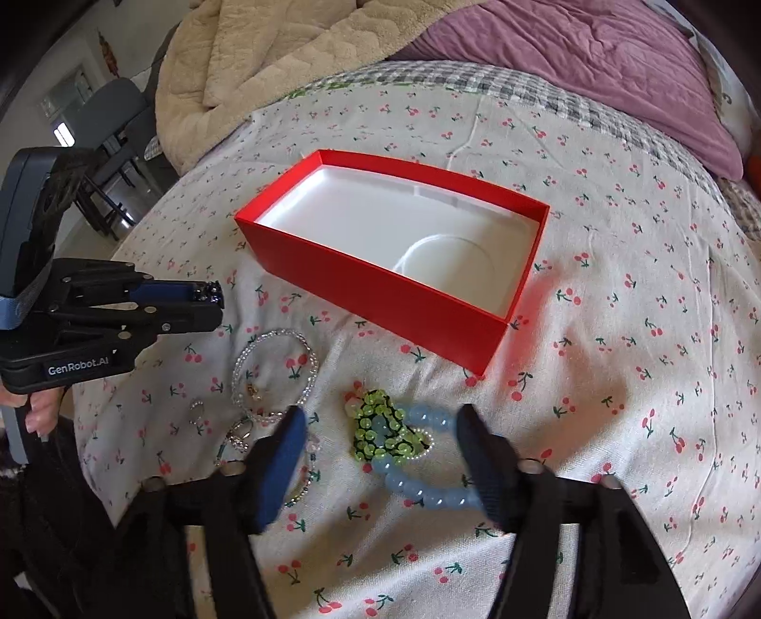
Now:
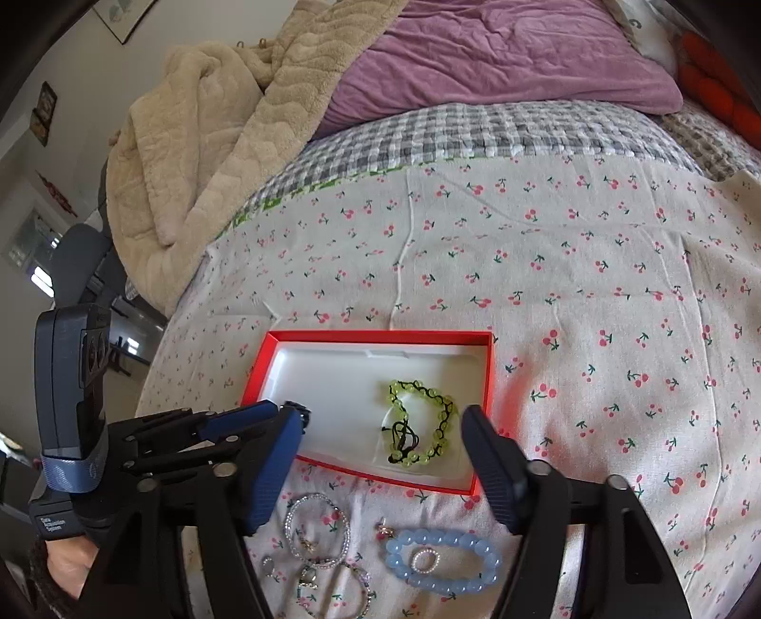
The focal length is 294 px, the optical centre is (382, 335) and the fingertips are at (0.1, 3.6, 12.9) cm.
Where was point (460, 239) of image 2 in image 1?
[514, 159]
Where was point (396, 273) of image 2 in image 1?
[448, 159]
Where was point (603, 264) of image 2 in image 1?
[638, 228]
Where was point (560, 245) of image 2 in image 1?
[605, 196]
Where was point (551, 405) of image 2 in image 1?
[574, 311]
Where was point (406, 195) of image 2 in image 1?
[474, 114]
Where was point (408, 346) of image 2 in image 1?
[461, 195]
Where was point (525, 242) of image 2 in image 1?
[574, 180]
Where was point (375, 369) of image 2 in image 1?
[416, 210]
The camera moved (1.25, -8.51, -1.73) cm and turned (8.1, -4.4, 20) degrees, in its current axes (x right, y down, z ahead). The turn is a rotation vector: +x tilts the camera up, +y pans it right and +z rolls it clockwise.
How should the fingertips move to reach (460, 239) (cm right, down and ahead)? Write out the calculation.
Match in image 1: (514, 159)
Lens distortion: too large to triangulate
Estimated depth ≈ 25.9 cm
Right of the camera ≈ 7.4 cm
Down from the camera ≈ -9.0 cm
From the fingertips = (right, down, depth) - fingertips = (7.4, -9.0, 25.9) - (0.1, 3.6, 12.9) = (7.3, -12.6, 13.0) cm
Between the fingers? no
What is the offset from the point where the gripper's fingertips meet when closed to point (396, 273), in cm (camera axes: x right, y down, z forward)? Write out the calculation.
Match in image 1: (448, 159)
Lens distortion: too large to triangulate
Estimated depth ≈ 26.7 cm
Right of the camera = (x - centre x) · depth / focal length = (396 - 382) · 26.7 / 294 = 1.3 cm
Down from the camera = (y - centre y) · depth / focal length = (273 - 335) · 26.7 / 294 = -5.6 cm
From the fingertips = (right, down, depth) - fingertips = (1.3, -5.6, 26.7) - (0.1, 3.6, 12.9) = (1.2, -9.2, 13.8) cm
Between the fingers? no
